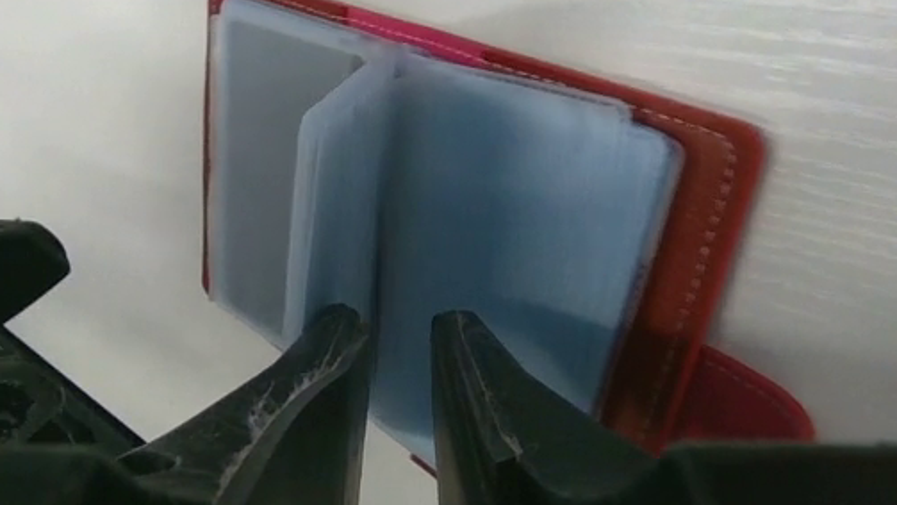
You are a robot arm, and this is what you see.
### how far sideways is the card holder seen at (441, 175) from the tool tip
Right: 9mm.

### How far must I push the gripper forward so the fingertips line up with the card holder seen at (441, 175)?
36mm.

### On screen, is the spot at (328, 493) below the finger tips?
Yes.

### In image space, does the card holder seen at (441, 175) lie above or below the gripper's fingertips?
Above.

